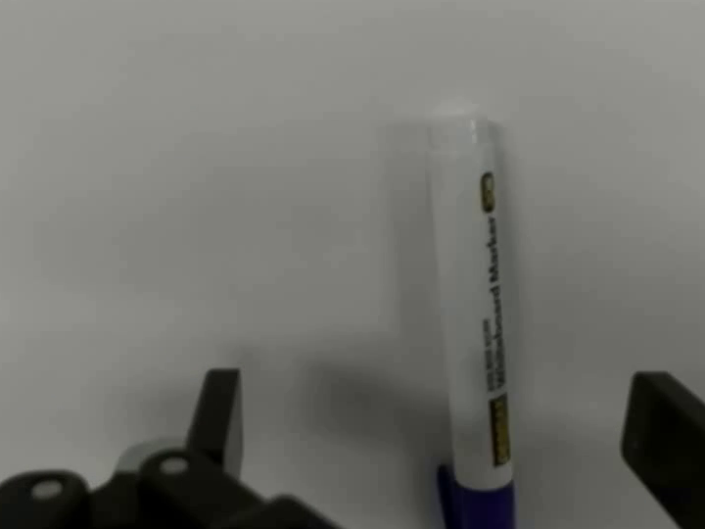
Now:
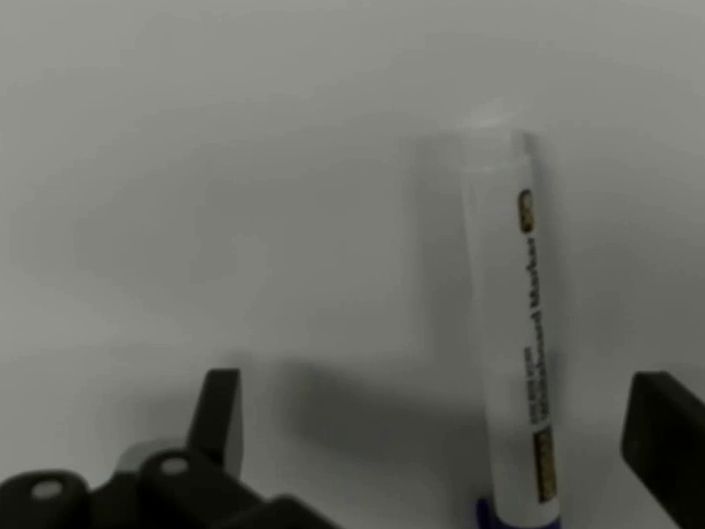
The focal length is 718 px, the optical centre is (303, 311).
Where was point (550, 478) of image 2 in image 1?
[505, 443]
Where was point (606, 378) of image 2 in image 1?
[560, 355]
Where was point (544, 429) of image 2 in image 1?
[500, 396]
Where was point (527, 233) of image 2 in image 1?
[488, 213]
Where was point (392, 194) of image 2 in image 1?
[365, 175]
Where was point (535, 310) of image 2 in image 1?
[493, 284]
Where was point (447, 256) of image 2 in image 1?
[415, 235]
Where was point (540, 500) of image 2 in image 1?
[495, 463]
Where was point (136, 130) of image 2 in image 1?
[126, 107]
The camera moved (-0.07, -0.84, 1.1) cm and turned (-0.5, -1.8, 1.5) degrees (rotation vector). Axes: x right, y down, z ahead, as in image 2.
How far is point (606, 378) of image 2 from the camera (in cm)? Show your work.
In image 1: (560, 355)
Lens distortion: small
Without the rotation = (560, 355) rotated by (0.5, 1.8, -1.5) degrees = (587, 342)
Disparity in y = 342 - 378 = -36 px
Pixels from centre = 342 - 311 = 31 px
Depth = (focal length × move down - pixels from centre × move ahead) / disparity = (718 × (-0.84) - 31 × 1.1) / (-36) = (-603.12 - 34.1) / (-36) = -637.22 / (-36) = 17.7 cm
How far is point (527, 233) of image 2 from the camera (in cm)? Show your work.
In image 1: (488, 213)
Lens distortion: small
Without the rotation = (488, 213) rotated by (0.5, 1.8, -1.5) degrees = (510, 201)
Disparity in y = 201 - 233 = -32 px
Pixels from centre = 201 - 311 = -110 px
Depth = (focal length × move down - pixels from centre × move ahead) / disparity = (718 × (-0.84) - (-110) × 1.1) / (-32) = (-603.12 - (-121)) / (-32) = -482.12 / (-32) = 15.1 cm
